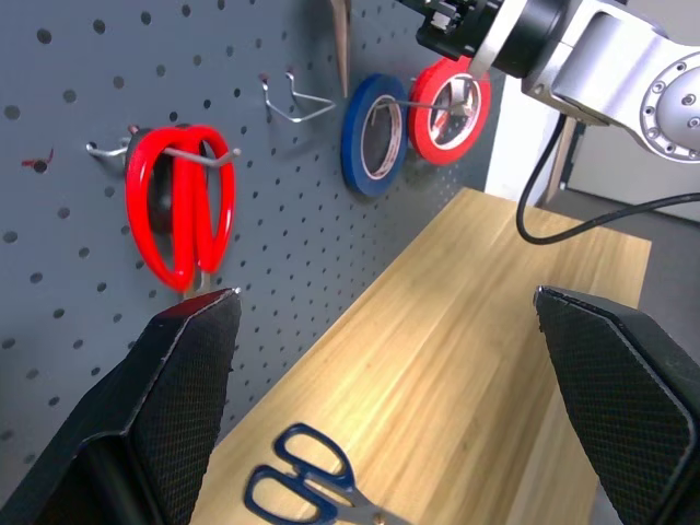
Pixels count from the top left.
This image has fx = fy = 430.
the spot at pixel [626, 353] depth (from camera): 7.0 cm
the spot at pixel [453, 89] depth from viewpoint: 47.1 cm
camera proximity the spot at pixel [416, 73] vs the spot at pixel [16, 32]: the spot at pixel [16, 32]
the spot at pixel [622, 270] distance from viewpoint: 54.1 cm
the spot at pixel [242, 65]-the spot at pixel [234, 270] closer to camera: the spot at pixel [242, 65]
